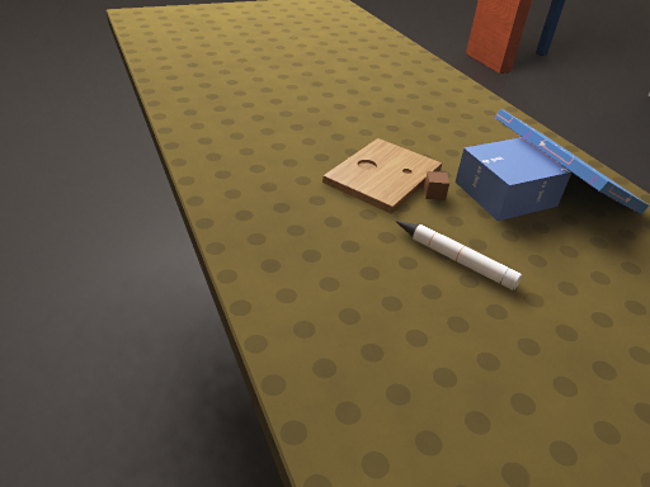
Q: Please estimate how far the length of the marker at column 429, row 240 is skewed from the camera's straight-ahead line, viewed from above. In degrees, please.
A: 54
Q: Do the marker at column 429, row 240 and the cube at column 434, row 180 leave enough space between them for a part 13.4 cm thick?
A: no
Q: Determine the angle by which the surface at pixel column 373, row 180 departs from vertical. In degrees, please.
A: 90
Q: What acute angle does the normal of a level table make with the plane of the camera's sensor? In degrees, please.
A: 40
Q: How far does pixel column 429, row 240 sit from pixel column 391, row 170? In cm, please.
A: 13.0
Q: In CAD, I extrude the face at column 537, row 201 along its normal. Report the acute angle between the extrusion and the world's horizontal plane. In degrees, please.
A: 0
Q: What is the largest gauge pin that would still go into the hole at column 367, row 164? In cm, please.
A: 2.3
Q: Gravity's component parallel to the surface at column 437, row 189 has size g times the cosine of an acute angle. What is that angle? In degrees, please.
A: 1
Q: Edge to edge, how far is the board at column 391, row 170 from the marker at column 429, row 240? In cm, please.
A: 2.3
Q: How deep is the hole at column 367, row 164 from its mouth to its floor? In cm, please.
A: 0.4
